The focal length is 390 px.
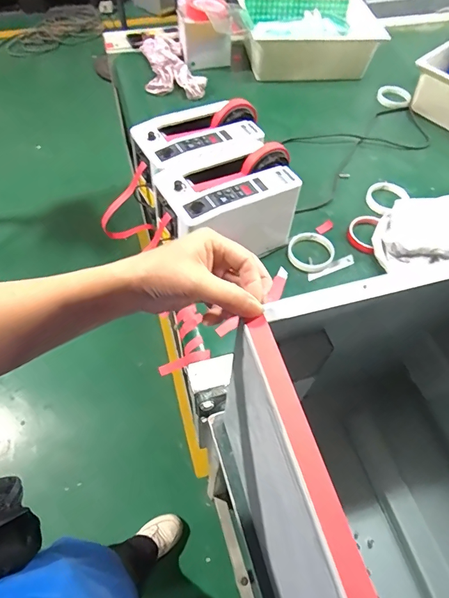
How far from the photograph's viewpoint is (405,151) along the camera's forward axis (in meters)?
0.945

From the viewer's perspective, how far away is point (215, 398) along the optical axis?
577mm

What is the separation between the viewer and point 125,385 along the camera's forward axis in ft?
4.512

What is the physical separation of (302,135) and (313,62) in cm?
28.7

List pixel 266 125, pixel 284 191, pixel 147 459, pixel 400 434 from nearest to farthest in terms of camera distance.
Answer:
pixel 400 434, pixel 284 191, pixel 266 125, pixel 147 459

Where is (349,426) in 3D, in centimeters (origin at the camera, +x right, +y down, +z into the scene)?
(17.2, 17.6, 54.0)

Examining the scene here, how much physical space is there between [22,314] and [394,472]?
49.5 centimetres

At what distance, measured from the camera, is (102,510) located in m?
1.170

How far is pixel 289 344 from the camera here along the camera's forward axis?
39.8cm

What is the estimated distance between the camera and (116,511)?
1171 millimetres

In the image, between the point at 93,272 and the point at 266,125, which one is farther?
the point at 266,125

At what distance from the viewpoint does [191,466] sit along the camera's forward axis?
1.224 metres

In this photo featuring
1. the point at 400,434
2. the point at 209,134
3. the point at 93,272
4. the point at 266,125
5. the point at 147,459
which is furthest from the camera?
the point at 147,459

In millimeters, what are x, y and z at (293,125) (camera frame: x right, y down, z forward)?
(166, -419, 947)

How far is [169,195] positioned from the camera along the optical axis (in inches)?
24.27

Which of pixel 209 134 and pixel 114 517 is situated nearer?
pixel 209 134

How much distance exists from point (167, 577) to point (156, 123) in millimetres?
1145

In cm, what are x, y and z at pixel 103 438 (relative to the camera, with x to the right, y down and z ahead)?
(-39.8, 46.2, 129.6)

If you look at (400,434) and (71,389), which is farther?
(71,389)

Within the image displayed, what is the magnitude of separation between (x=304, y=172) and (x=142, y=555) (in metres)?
1.047

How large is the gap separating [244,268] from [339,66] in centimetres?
103.9

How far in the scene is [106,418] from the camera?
1.331m

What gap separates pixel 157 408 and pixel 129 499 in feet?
0.928
